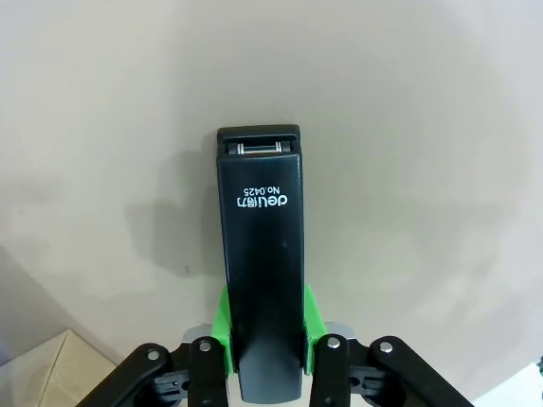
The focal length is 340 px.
How far does the black stapler at (x=259, y=230) lie from the point of view of this shot? Use cm. No need to be exact.
11 centimetres

Pick the nearer of pixel (x=437, y=296) and pixel (x=280, y=242).
Pixel (x=280, y=242)

Hey, which is nearer the camera, pixel (x=538, y=282) or pixel (x=443, y=113)?
Pixel (x=443, y=113)

Estimate depth: pixel (x=68, y=322). Use cm. No need to be exact.
18 centimetres

What's the distance to pixel (x=528, y=71) from the camera position? Use cm. No need to be exact.
13 centimetres

